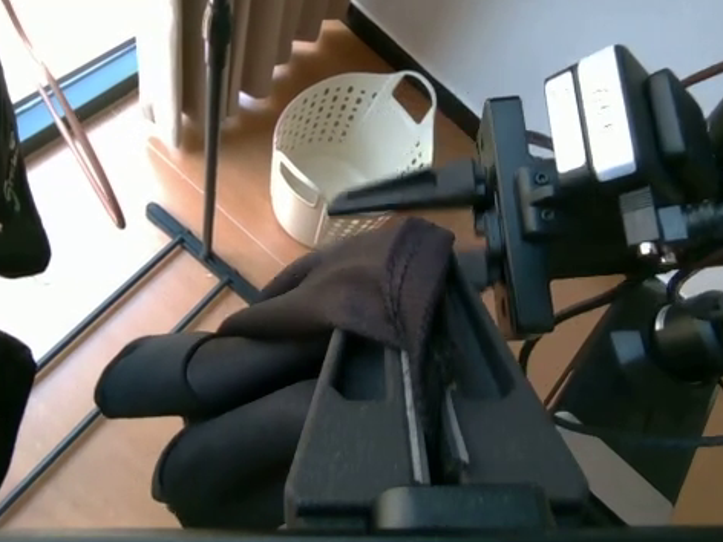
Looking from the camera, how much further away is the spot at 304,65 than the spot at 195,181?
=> 0.27 m farther.
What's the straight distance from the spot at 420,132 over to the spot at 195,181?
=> Roughly 0.64 m in a straight line.
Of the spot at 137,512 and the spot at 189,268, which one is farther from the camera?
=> The spot at 189,268 sits farther back.
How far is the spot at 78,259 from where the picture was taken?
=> Around 1.24 m.
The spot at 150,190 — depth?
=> 1.36 m.
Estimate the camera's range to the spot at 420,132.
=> The depth is 1.32 m.
